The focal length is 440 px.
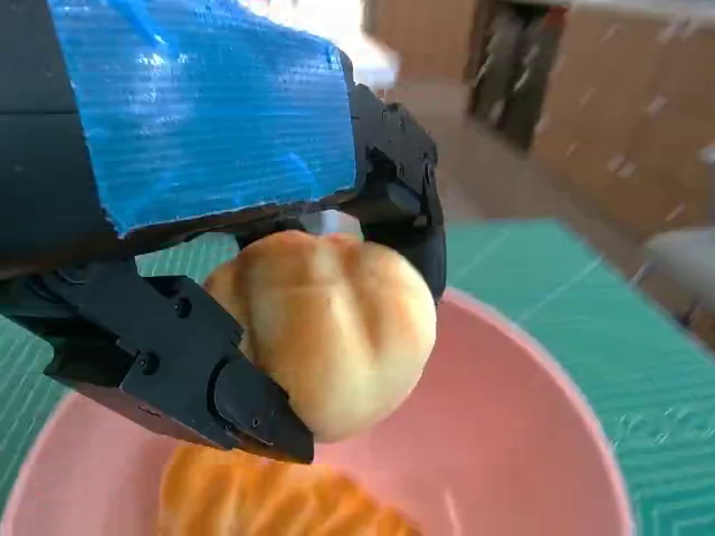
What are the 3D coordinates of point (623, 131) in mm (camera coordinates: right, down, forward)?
(993, -518, 1609)

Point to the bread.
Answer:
(330, 336)

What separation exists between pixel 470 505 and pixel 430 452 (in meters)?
0.03

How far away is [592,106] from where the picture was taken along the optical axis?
5.805 ft

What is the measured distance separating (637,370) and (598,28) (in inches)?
76.21

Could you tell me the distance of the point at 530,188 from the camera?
196.8 cm

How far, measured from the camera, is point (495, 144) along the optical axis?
243.3cm

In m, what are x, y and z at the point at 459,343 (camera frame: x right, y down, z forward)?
(0.049, 0.034, 0.208)

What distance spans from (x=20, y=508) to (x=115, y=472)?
36mm

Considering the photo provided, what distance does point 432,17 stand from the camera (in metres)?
2.85

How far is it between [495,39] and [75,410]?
9.609 feet

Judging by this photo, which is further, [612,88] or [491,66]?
[491,66]

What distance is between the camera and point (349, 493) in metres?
0.17

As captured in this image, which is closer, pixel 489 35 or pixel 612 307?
pixel 612 307

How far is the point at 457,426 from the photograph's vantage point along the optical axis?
210 millimetres

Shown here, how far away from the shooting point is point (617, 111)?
1.65 metres

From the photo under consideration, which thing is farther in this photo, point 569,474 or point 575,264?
point 575,264

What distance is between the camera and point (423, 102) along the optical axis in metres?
2.96
